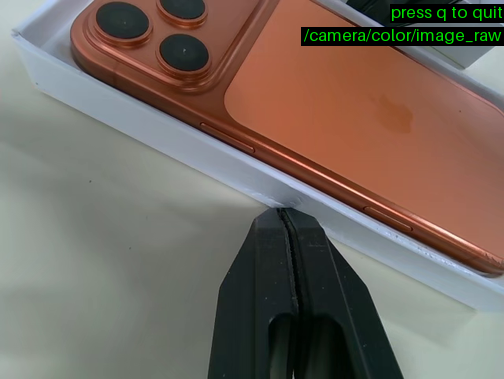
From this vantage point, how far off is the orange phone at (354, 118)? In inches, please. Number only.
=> 3.9
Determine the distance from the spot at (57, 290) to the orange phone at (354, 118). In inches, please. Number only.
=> 3.9
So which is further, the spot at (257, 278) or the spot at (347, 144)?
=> spot at (347, 144)
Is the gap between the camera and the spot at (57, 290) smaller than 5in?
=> Yes
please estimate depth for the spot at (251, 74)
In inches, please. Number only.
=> 3.6
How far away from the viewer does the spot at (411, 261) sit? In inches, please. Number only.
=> 3.8
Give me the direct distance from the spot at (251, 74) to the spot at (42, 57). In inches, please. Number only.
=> 2.2
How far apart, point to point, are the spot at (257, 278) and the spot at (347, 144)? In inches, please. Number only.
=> 2.0
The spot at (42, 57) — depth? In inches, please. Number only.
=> 3.1
